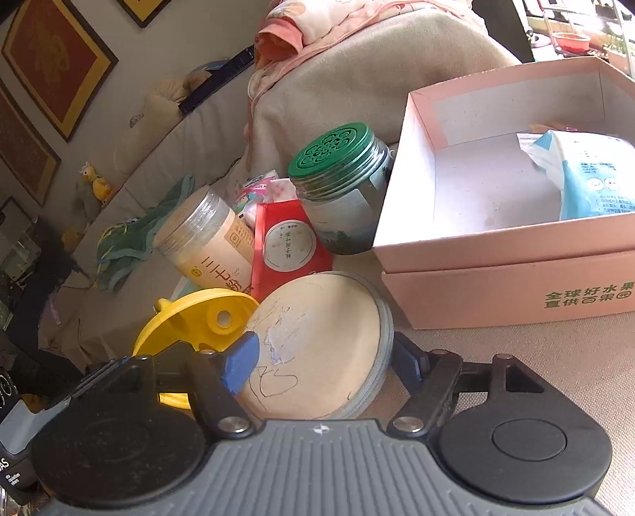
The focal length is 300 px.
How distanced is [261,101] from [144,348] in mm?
285

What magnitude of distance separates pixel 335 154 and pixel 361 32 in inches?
7.99

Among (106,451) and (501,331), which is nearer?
(106,451)

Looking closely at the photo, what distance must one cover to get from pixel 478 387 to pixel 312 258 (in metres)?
0.183

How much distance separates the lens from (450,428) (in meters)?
0.053

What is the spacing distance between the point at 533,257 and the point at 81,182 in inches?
81.64

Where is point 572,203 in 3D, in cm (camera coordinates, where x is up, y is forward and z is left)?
(3.0, 10.1, -12.0)

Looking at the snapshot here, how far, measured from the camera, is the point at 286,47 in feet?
0.863

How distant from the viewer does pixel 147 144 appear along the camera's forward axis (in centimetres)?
98.2

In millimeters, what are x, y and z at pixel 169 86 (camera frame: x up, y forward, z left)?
(699, 879, 587)

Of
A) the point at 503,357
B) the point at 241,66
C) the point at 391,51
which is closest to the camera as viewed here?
the point at 503,357

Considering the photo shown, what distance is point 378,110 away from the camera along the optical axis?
0.910 ft

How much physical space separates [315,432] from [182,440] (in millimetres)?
28

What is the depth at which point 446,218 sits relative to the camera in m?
0.201

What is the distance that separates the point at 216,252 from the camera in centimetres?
22.7

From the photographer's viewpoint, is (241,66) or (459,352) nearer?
(459,352)

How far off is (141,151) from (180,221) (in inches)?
43.64

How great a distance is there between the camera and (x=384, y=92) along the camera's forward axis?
26.1 centimetres

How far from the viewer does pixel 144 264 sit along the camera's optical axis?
896 mm

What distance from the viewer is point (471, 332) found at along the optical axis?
141 mm

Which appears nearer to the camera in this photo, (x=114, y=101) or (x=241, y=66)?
(x=241, y=66)

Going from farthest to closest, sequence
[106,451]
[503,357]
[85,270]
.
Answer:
1. [85,270]
2. [503,357]
3. [106,451]

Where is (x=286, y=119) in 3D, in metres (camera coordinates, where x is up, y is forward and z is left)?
(0.165, 0.300, 0.039)
